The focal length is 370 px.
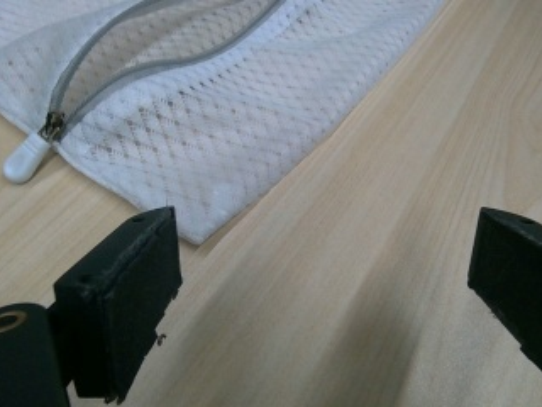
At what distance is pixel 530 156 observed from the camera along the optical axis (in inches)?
5.97

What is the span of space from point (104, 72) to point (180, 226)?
3.47 inches

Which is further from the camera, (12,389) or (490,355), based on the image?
(490,355)

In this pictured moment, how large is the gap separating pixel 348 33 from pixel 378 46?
1.7cm

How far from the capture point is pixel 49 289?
0.12 metres

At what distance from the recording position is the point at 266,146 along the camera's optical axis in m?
0.15

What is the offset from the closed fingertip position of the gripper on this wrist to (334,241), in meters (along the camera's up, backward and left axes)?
(-0.006, -0.018, -0.006)

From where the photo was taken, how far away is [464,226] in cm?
13.4

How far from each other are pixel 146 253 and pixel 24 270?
74 millimetres

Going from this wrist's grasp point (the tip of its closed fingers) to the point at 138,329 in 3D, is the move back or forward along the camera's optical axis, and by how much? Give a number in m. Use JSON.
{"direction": "back", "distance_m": 0.040}

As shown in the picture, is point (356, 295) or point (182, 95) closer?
point (356, 295)

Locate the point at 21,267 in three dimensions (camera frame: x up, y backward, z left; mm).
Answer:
(-21, -125, 82)

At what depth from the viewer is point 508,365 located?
110 millimetres

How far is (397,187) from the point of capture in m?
0.14

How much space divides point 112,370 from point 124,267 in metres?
0.02

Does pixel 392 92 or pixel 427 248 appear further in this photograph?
pixel 392 92

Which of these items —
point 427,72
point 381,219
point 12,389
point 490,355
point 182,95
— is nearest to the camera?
point 12,389

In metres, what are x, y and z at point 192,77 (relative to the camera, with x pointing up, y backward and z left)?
(0.055, -0.164, 0.034)

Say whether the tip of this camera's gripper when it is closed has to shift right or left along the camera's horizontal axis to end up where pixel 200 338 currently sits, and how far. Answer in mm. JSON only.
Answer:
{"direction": "left", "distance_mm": 38}

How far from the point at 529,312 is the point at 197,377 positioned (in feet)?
0.29

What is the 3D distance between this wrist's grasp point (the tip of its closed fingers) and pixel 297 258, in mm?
20

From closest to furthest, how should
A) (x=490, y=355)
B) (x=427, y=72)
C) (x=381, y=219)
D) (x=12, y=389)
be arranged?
1. (x=12, y=389)
2. (x=490, y=355)
3. (x=381, y=219)
4. (x=427, y=72)

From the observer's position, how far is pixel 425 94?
169mm

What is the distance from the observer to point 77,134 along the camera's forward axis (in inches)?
5.73

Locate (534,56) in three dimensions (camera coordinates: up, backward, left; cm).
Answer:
(7.8, -18.6, -14.0)

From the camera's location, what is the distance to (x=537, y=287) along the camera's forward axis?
7.0 cm
